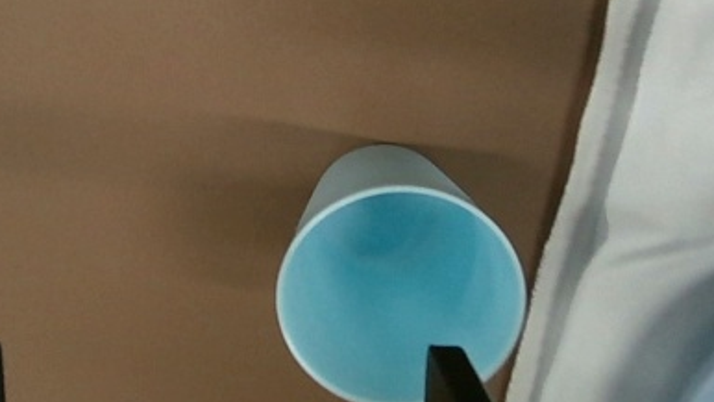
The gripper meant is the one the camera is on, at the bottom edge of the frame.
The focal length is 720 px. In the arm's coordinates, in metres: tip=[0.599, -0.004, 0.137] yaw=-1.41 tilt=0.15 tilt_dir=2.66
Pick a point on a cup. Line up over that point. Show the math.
Cup: at (394, 269)
Going straight down, the gripper lands at: (264, 193)
Gap right in the picture ~ 0.055 m
Gap up in the picture ~ -0.030 m
Picture right, in the arm's axes = (cos(yaw), sin(yaw)) = (cos(-1.41), sin(-1.41)) = (0.160, -0.987)
Picture up, in the arm's axes = (-sin(yaw), cos(yaw)) = (0.987, 0.160)
Move = gap right * picture right + gap up * picture up = 0.055 * (0.160, -0.987) + (-0.030) * (0.987, 0.160) = (-0.021, -0.059) m
Target = tip + move = (0.599, -0.004) + (-0.021, -0.059) = (0.578, -0.063) m
Length of the move = sqrt((-0.021)**2 + (-0.059)**2) = 0.063 m
Lined up to begin with (within 0.02 m)? 0.063 >= 0.02, so no
